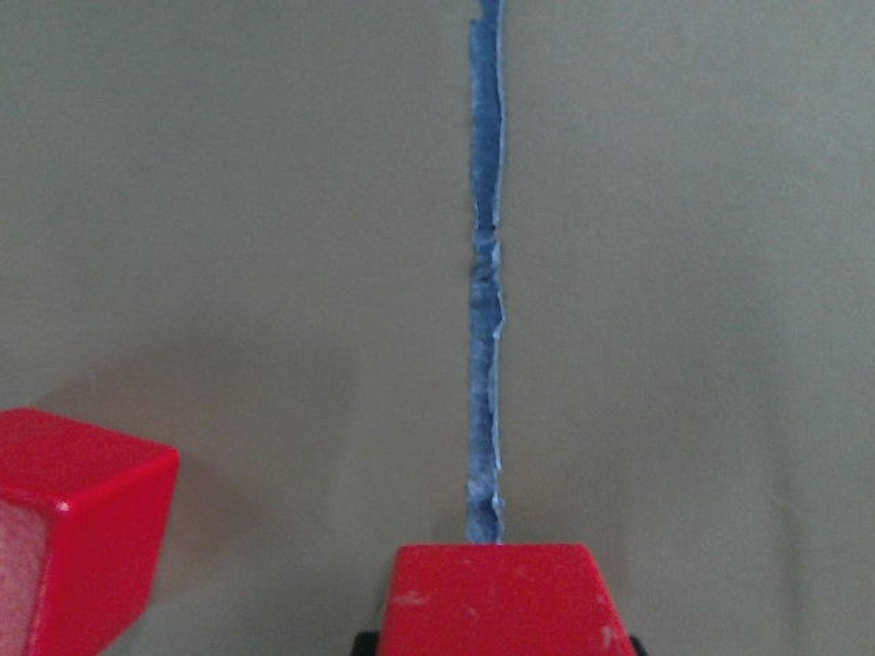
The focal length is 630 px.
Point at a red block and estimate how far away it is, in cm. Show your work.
Pixel: (462, 600)
Edges: (388, 599), (610, 599)
Size in the image = 610 - 388 = 222 px
True size: about 4.5 cm
Distance = focal length * true size / size in the image = 630 * 4.5 / 222 = 12.8 cm
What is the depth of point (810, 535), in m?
0.166
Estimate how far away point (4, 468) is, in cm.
13.7
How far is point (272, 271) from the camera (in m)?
0.174
